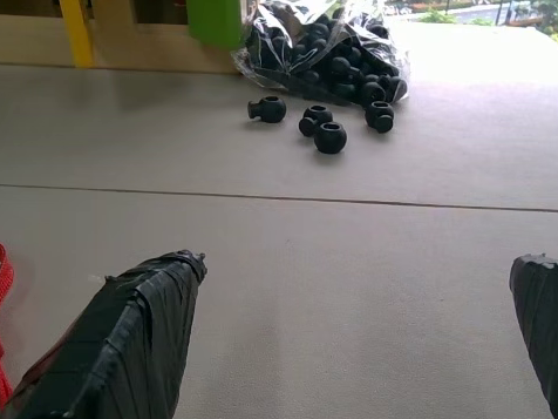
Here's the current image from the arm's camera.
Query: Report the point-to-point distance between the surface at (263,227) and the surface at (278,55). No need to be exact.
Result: roughly 185 millimeters
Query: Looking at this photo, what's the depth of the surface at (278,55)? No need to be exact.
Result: roughly 346 millimeters
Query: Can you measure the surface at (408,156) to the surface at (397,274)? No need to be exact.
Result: roughly 109 millimeters
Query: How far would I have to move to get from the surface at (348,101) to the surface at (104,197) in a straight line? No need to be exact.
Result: roughly 191 millimeters
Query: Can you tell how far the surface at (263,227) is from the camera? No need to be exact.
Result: roughly 207 millimeters
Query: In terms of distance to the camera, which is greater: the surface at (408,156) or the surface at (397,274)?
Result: the surface at (408,156)
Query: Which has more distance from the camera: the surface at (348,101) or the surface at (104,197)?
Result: the surface at (348,101)
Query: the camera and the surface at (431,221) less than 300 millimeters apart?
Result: yes
